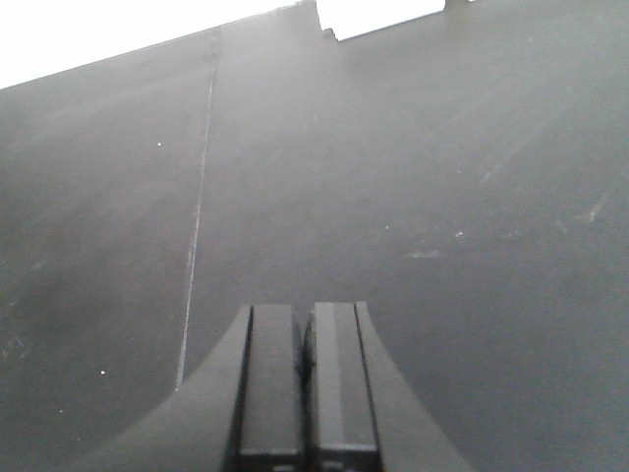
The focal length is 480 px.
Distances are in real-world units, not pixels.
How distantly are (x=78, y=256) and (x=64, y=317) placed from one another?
2.55 inches

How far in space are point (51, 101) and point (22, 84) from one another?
0.479 feet

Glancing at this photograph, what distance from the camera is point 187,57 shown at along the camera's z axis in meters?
0.667

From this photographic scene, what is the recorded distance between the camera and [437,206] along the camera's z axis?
31.6 cm

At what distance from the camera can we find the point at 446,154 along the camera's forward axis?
0.357 metres

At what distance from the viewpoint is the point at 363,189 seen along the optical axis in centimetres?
35.0

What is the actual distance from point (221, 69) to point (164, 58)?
12.8 centimetres

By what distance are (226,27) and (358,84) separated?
0.339 metres

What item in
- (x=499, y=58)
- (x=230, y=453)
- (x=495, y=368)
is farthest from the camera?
(x=499, y=58)

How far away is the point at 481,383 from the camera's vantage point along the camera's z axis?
22.0 centimetres

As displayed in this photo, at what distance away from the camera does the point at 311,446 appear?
0.250 feet

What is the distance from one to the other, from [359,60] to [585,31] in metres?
0.212

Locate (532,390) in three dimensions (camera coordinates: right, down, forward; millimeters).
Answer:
(99, 76, 212)

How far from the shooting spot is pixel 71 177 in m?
0.482

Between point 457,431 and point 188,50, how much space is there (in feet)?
2.042

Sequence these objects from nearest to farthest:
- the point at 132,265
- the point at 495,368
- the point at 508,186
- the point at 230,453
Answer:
the point at 230,453 < the point at 495,368 < the point at 508,186 < the point at 132,265

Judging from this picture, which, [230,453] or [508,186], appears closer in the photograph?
[230,453]

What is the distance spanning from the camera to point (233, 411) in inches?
2.96

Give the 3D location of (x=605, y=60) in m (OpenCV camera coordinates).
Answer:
(0.249, -0.127, 0.402)

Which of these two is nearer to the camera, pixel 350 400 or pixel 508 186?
pixel 350 400

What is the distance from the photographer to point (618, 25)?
17.43 inches

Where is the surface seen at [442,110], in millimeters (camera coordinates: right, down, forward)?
(116, -86, 404)

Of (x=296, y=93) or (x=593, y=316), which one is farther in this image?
(x=296, y=93)
